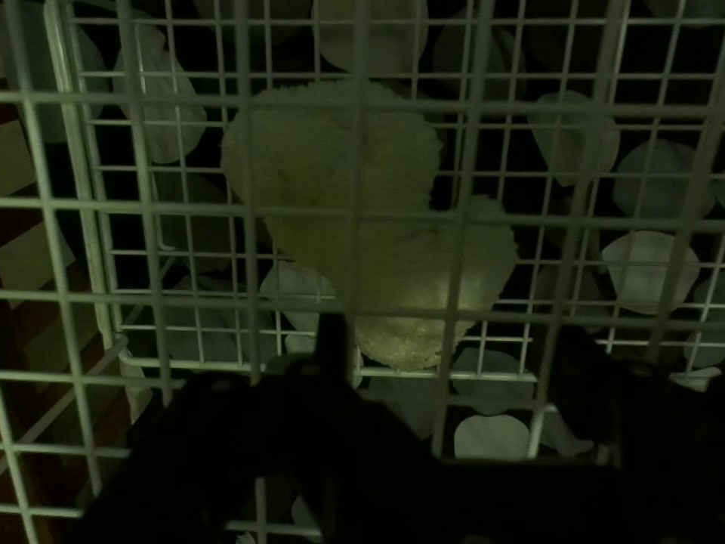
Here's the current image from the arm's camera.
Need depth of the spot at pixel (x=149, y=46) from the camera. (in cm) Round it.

45

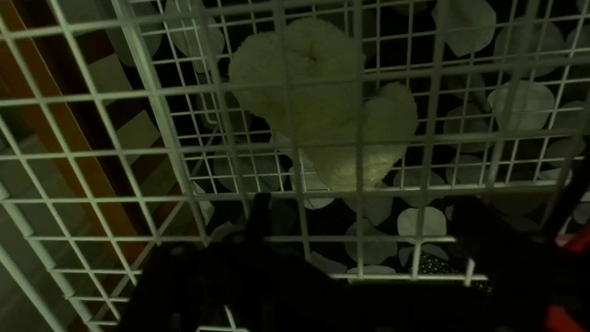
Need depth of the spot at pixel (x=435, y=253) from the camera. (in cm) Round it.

61

